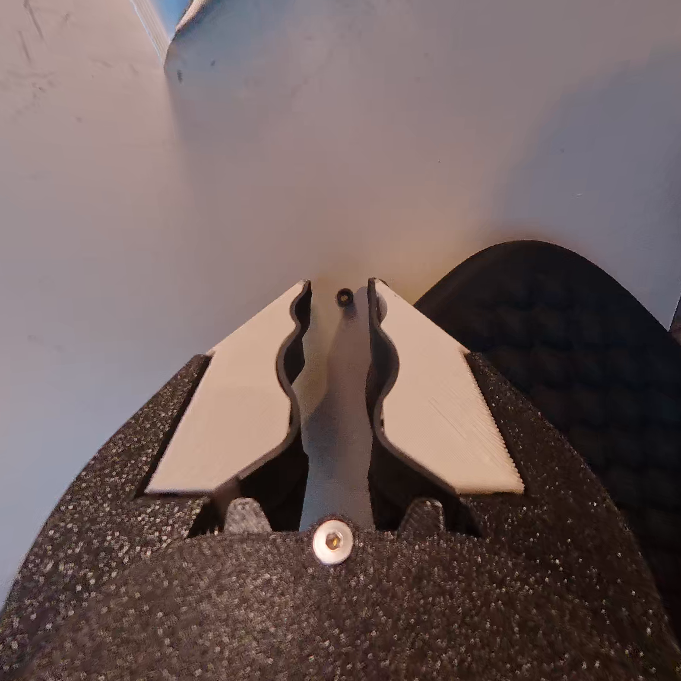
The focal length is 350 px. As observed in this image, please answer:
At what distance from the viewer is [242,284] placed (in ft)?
0.514

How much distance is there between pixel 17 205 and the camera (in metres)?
0.153

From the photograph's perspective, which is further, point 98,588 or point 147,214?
point 147,214

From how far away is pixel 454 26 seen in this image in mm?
168

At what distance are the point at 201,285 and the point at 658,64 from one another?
25.8cm

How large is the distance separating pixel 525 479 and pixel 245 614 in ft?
0.169

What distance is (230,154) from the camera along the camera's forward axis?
0.159 metres

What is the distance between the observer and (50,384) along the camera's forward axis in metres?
0.150

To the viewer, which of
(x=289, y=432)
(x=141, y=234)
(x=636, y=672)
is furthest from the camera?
(x=141, y=234)

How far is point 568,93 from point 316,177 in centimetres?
13.7

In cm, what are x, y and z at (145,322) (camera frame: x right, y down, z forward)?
(-8.6, -0.9, 15.3)

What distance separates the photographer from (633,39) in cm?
17.2

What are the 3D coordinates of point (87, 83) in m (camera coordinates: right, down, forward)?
(-0.119, -0.121, 0.157)

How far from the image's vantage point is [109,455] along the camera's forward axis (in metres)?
0.071

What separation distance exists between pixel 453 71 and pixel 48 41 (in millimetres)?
195

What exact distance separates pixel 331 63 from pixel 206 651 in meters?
0.212

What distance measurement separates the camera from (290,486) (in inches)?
3.12

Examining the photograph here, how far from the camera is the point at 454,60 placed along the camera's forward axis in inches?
6.58

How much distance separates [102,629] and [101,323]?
0.452 ft

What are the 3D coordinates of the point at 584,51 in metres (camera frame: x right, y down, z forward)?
(0.126, -0.150, 0.171)

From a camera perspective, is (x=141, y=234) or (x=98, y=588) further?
(x=141, y=234)

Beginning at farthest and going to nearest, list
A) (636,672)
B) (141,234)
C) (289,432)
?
(141,234) → (289,432) → (636,672)
